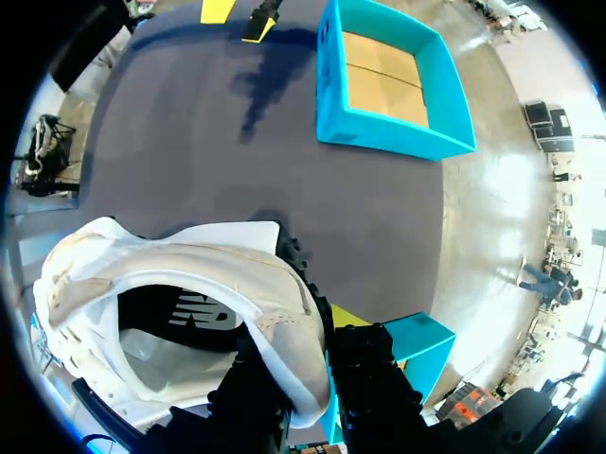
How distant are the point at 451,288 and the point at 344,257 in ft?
5.893

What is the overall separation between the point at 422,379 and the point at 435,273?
1.064ft

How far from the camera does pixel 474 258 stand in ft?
5.355

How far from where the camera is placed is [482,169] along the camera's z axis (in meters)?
1.526

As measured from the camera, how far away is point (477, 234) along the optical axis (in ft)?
5.238

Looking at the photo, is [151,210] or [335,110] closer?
[335,110]

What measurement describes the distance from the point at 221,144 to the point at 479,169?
2305 millimetres

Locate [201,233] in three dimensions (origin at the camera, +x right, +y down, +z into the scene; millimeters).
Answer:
(-73, 0, 112)

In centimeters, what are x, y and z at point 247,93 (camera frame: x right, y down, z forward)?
(-13.7, -27.7, 30.8)

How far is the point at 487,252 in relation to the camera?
1.695 m

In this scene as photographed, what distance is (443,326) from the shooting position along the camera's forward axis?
14.82 inches

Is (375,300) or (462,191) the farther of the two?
(462,191)

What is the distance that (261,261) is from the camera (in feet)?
0.310

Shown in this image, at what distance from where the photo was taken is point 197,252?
0.083 m

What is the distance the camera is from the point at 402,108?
37.8 cm

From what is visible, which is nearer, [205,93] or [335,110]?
[335,110]

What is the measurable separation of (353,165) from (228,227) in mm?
313
